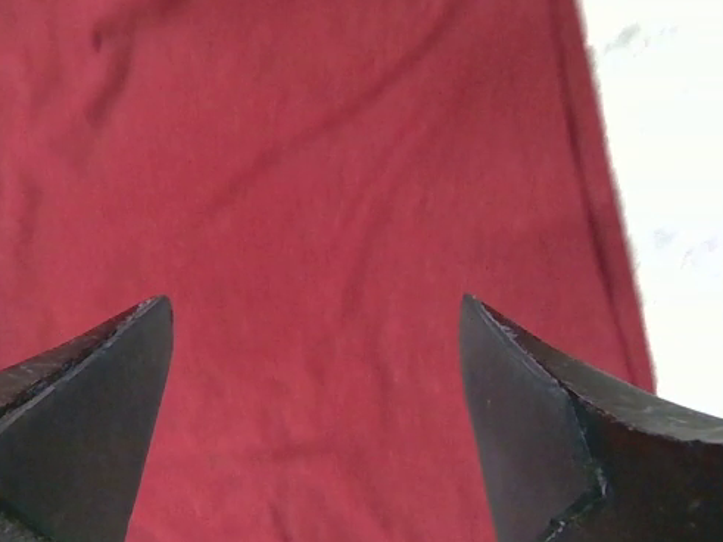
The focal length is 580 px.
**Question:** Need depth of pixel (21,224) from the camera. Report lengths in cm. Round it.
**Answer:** The camera is 35 cm from pixel (21,224).

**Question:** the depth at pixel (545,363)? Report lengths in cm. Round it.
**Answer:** Approximately 10 cm.

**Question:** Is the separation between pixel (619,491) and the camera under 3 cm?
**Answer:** No

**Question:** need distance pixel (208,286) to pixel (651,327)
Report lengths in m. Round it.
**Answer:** I'd say 0.22 m.

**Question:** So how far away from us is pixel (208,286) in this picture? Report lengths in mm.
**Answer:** It's roughly 314 mm from the lens.

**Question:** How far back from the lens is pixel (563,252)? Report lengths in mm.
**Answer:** Close to 249 mm.

